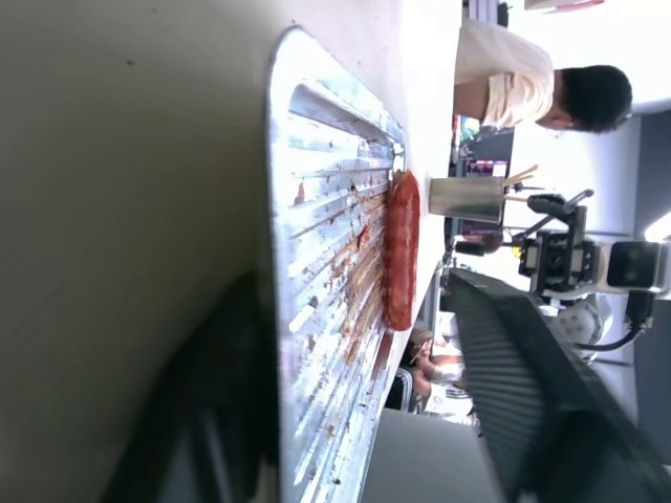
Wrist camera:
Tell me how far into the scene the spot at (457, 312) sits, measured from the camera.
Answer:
Looks like 9.4 centimetres.
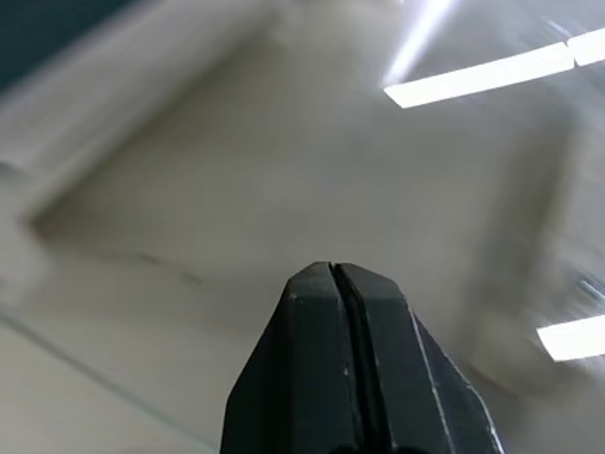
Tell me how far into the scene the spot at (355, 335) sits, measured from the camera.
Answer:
Looks like 6.9 centimetres.
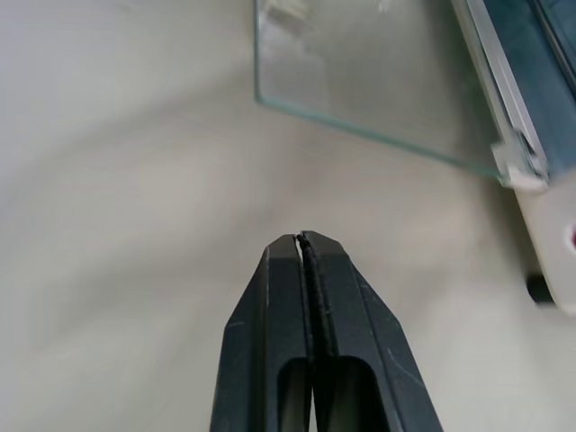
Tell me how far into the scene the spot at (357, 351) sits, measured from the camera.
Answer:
Looks like 5.7 centimetres.
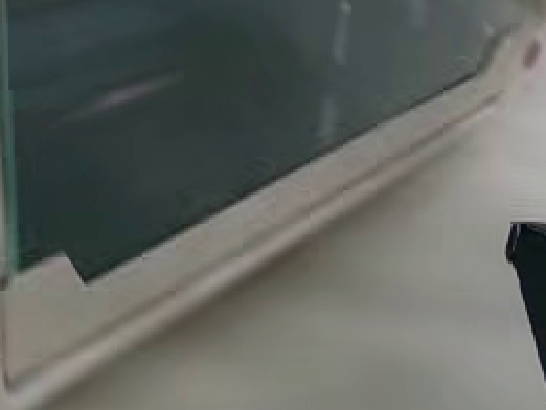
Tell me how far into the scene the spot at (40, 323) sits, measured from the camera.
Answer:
Looks like 17.2 centimetres.
